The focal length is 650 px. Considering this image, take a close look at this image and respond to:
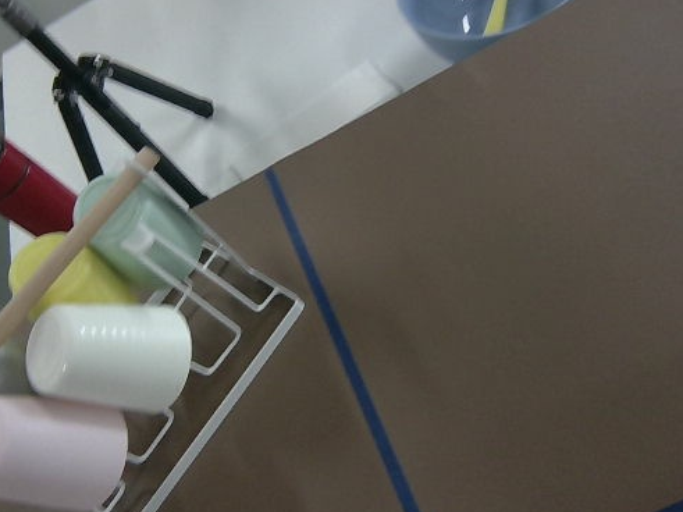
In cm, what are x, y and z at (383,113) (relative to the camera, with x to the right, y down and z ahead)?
(3.5, -12.0, 54.6)

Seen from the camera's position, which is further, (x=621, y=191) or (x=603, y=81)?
(x=603, y=81)

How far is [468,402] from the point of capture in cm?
40.4

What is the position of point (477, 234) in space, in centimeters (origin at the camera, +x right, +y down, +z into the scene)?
(9.4, -1.5, 45.5)

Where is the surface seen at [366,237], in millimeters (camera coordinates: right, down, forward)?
(19, -14, 490)

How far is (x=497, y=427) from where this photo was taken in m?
0.391

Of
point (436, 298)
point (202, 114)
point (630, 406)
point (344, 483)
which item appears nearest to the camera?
point (630, 406)

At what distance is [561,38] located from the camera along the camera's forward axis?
508 mm

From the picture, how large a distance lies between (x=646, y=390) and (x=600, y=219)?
0.372ft

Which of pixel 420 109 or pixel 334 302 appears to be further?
pixel 420 109

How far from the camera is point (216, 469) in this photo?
454 mm

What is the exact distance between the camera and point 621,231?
417mm

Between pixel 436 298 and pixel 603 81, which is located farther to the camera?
pixel 603 81

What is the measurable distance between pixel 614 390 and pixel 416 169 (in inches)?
8.43

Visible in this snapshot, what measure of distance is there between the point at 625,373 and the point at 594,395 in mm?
21

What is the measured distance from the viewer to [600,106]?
46.7 centimetres

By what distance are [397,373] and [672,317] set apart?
0.167m

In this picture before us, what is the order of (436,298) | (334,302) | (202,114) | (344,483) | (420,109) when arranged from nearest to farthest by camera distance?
1. (344,483)
2. (436,298)
3. (334,302)
4. (420,109)
5. (202,114)

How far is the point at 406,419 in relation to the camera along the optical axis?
414 mm

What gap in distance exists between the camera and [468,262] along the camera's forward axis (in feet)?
1.469

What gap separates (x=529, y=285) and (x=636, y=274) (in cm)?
6.2

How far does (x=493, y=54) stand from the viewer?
52.7 cm
